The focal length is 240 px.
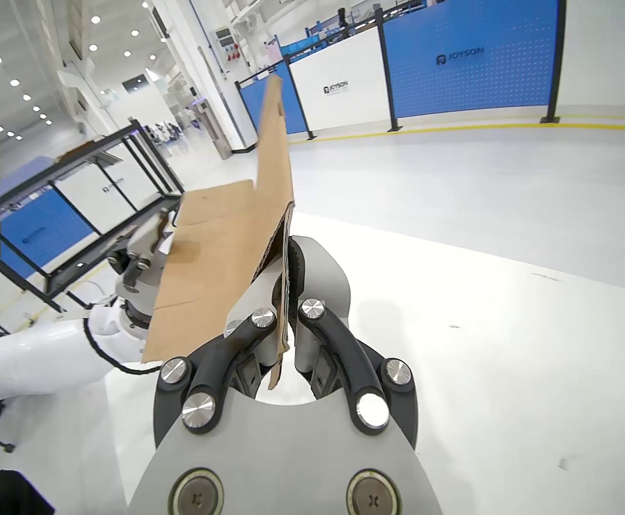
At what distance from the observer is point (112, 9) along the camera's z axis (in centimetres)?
343.1

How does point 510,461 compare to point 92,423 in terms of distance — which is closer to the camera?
point 510,461

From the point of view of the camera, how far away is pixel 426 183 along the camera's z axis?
5.650 ft

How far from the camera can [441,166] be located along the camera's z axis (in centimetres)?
180.9

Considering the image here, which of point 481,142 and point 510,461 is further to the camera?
point 481,142

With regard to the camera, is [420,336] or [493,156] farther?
[493,156]

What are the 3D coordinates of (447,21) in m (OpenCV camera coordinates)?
(1.122, -1.737, 1.630)

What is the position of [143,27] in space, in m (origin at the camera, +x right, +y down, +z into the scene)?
(-2.891, -3.959, 3.857)

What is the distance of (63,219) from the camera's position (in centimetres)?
293.0

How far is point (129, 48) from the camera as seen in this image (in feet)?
12.795

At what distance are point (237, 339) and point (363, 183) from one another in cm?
211.8

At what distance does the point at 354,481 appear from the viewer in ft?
0.148

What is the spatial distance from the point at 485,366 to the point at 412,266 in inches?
6.99

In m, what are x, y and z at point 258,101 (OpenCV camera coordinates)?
(-0.717, -2.288, 3.645)

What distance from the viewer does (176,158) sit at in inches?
167.16

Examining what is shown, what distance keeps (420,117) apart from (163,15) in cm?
381.2

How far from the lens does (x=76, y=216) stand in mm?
3038

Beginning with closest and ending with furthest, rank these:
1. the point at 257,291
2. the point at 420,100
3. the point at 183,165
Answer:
the point at 257,291 → the point at 420,100 → the point at 183,165

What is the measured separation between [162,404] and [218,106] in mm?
4522

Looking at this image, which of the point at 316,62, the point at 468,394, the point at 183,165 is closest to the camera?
the point at 468,394

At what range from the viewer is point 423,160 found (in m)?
1.978

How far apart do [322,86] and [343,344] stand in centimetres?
346.0

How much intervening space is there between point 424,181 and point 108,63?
18.407ft
